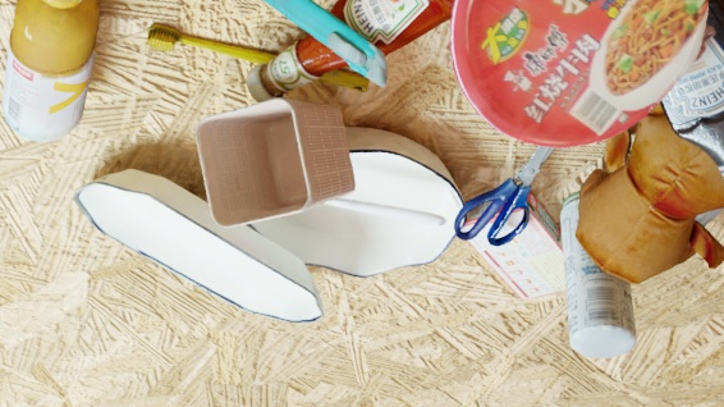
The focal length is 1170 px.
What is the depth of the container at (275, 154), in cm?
96.1
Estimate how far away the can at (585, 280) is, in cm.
106.9
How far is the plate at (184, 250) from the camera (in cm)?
112.5
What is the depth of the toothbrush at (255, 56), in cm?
97.6
